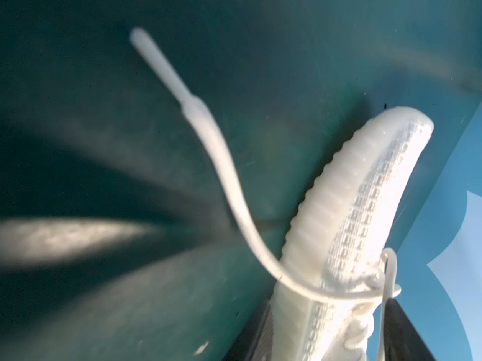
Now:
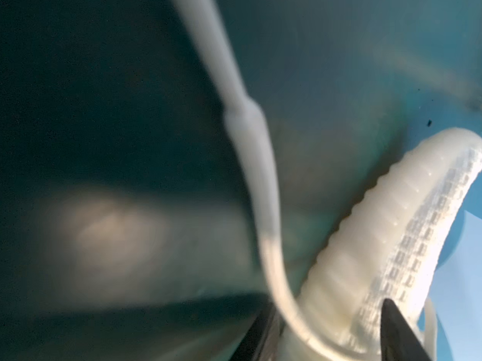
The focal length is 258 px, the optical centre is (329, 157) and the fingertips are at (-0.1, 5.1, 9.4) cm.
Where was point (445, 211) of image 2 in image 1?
[388, 174]
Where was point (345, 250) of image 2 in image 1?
[309, 212]
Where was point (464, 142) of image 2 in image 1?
[404, 117]
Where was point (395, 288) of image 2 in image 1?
[353, 239]
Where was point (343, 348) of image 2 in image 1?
[316, 289]
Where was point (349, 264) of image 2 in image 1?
[313, 223]
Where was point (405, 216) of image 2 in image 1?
[356, 181]
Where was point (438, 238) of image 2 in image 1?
[386, 197]
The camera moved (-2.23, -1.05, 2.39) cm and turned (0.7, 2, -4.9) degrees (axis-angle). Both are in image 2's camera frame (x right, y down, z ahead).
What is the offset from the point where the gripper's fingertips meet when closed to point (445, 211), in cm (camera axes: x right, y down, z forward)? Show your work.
In image 1: (388, 174)
Lens distortion: small
Corrected for the turn = (388, 174) rotated by (-0.7, -2, 4.9) degrees = (377, 182)
Disparity in x = 377 - 445 = -68 px
Pixels from centre = 377 - 329 = 48 px
Depth = (focal length * move right - pixels from centre * move ahead) / disparity = (258 * (-2.23) - 48 * 2.39) / (-68) = (-575.34 - 114.72) / (-68) = -690.06 / (-68) = 10.1 cm
Right of the camera = (x - centre x) * depth / focal length = (445 - 329) * 10.1 / 258 = 4.5 cm
Down from the camera = (y - centre y) * depth / focal length = (211 - 157) * 10.1 / 258 = 2.1 cm
From the fingertips = (right, down, depth) - fingertips = (4.5, 2.1, 10.1) - (-0.1, 5.1, 9.4) = (4.6, -3.0, 0.7) cm
Between the fingers? no
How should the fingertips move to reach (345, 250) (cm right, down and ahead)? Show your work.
In image 1: (309, 212)
Lens distortion: small
Corrected for the turn = (309, 212) rotated by (-0.7, -2, 4.9) degrees = (295, 213)
Disparity in x = 295 - 345 = -50 px
Pixels from centre = 295 - 329 = -34 px
Depth = (focal length * move right - pixels from centre * move ahead) / disparity = (258 * (-2.23) - (-34) * 2.39) / (-50) = (-575.34 - (-81.26)) / (-50) = -494.08 / (-50) = 9.9 cm
Right of the camera: about 0.6 cm
Down from the camera: about 3.3 cm
From the fingertips = (right, down, depth) - fingertips = (0.6, 3.3, 9.9) - (-0.1, 5.1, 9.4) = (0.7, -1.8, 0.5) cm
Between the fingers? maybe
